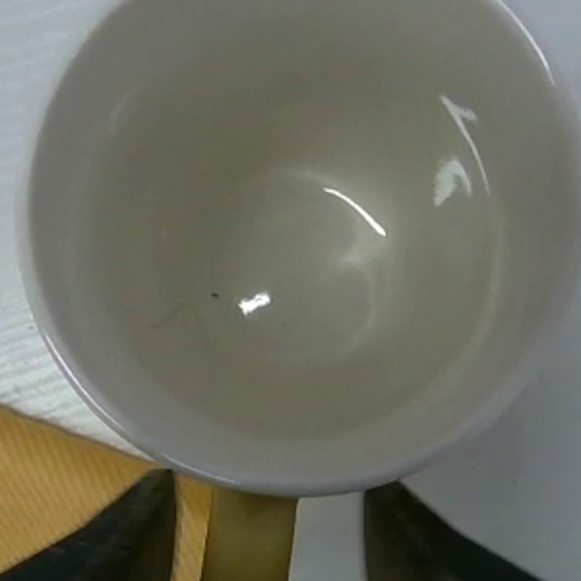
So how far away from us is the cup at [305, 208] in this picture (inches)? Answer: 5.3 in
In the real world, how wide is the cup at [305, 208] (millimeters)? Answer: 74 mm
